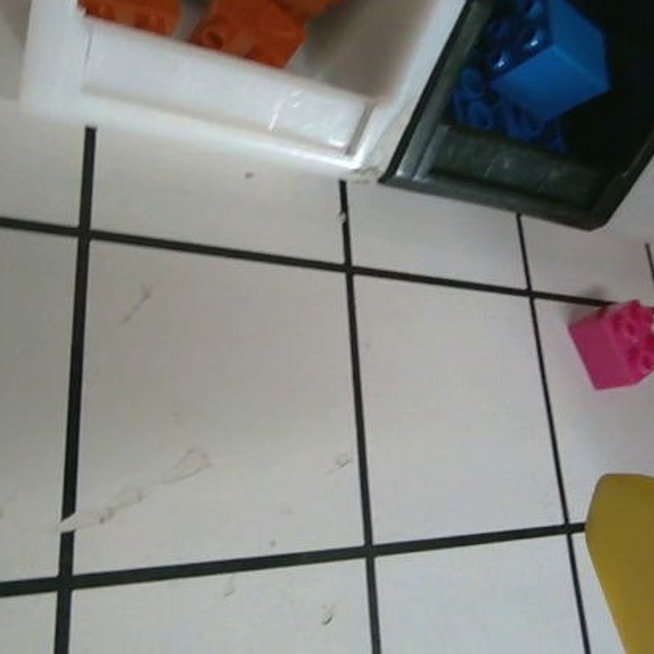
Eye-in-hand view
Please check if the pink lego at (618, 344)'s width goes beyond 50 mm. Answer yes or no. no
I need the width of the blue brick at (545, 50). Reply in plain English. 51 mm
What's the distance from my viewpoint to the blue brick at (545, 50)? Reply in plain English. 247 mm.
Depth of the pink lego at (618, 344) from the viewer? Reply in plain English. Around 276 mm.
